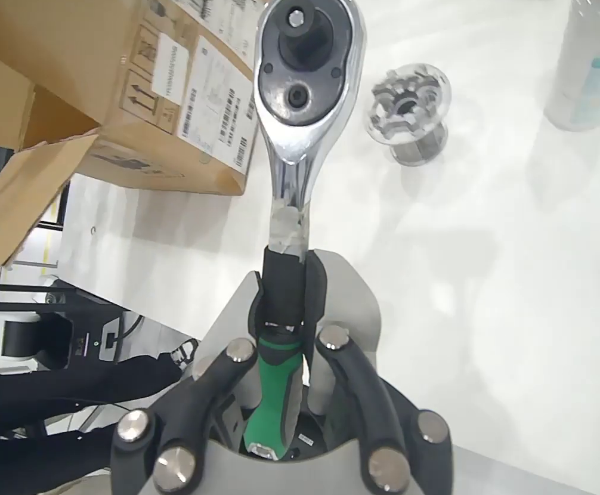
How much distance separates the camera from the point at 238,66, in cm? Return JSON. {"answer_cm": 30.8}
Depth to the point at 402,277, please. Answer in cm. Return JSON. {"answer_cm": 23.9}
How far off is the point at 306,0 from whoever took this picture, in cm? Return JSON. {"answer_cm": 8.6}
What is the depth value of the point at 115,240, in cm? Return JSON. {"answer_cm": 51.0}
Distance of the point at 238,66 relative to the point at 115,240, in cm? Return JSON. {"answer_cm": 38.2}
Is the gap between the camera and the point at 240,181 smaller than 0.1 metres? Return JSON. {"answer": false}
